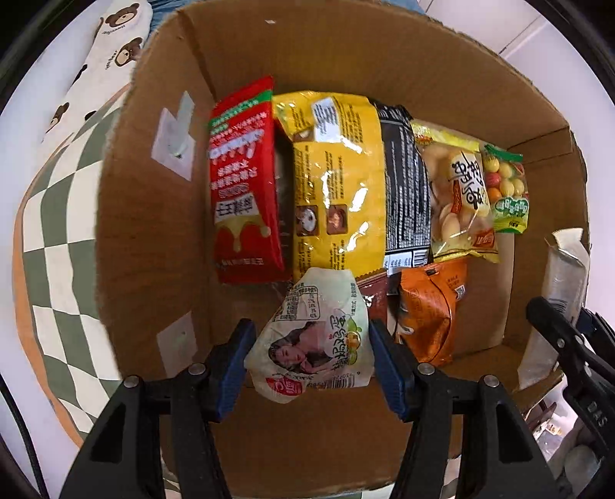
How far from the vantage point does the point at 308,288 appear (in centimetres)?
10.6

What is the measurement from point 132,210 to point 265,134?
86 millimetres

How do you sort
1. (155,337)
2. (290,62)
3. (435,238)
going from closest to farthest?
(155,337) → (290,62) → (435,238)

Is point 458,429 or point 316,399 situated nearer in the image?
point 458,429

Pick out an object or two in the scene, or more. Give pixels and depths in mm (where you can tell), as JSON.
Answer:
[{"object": "cardboard box", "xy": [153, 214], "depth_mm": 93}, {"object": "orange packet", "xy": [430, 311], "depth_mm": 150}, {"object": "small white snack pouch", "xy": [311, 341], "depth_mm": 96}, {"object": "bear-print cloth", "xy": [112, 50]}]

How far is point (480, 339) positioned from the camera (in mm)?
196

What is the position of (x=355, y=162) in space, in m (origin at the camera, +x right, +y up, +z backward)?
(0.027, 0.056, -0.126)

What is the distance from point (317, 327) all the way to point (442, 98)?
0.619ft

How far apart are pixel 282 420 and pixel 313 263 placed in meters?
0.110

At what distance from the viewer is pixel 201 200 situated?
0.483 ft

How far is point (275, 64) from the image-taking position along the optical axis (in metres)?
0.112

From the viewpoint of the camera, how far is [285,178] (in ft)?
0.443

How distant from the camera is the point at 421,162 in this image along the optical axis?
13.8 cm

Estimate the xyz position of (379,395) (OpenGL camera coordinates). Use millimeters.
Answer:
(56, -108, -158)

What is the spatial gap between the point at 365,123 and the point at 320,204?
59 millimetres

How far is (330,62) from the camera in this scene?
11.1 centimetres

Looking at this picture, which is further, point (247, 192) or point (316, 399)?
point (316, 399)

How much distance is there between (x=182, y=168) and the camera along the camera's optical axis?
11.6cm
